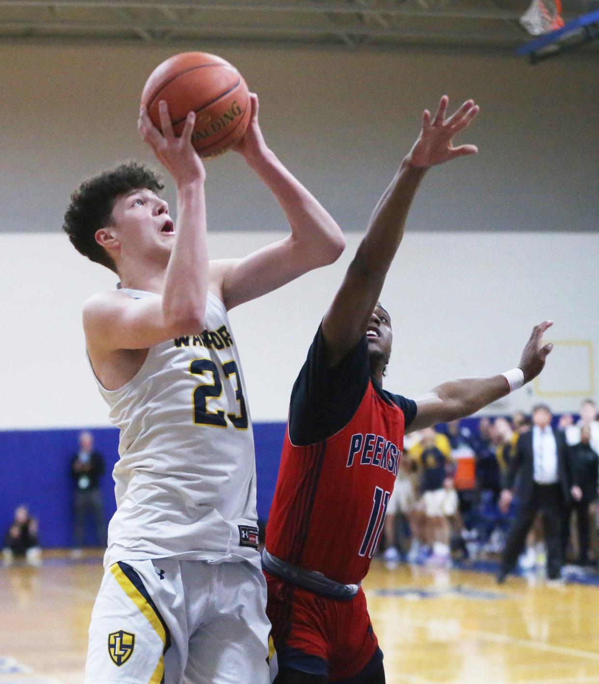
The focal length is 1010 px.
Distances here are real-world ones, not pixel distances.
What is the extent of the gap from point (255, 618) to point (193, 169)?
3.59 ft

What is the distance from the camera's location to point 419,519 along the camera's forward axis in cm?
1370

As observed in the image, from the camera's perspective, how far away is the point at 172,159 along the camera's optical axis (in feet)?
7.75

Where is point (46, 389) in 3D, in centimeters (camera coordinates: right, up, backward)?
(-385, -72, -1538)

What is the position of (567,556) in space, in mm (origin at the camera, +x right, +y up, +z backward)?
(3345, -2677, -12617)

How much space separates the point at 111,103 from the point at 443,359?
6.64 metres

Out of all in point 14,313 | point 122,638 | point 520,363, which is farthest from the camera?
point 14,313

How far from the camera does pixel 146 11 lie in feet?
52.7

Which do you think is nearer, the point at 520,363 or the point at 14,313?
the point at 520,363

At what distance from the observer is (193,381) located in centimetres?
250

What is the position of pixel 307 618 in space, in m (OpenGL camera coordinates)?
(0.02, -0.75, -2.74)

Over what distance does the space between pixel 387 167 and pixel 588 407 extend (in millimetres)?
6240

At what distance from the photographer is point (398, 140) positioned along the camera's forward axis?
54.5 feet

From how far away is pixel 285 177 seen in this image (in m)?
2.68

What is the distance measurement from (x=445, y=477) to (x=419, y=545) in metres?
1.21

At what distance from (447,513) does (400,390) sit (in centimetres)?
335

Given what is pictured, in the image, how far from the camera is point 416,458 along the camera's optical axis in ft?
44.8

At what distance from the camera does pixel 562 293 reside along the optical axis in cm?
1666

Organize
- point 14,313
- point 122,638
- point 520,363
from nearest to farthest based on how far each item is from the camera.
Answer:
point 122,638
point 520,363
point 14,313

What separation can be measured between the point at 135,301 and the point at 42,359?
526 inches

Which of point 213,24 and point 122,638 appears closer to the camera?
point 122,638

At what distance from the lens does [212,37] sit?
1612 cm

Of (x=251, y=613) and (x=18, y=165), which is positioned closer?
(x=251, y=613)
